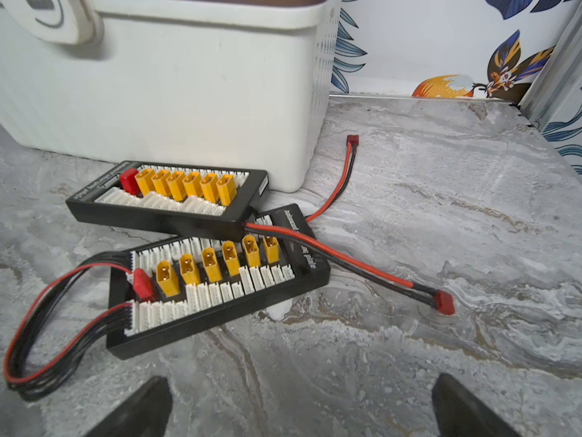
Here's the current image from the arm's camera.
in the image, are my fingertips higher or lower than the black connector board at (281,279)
In the image, the fingertips appear lower than the black connector board at (281,279).
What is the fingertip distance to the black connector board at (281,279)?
It measures 3.5 inches.
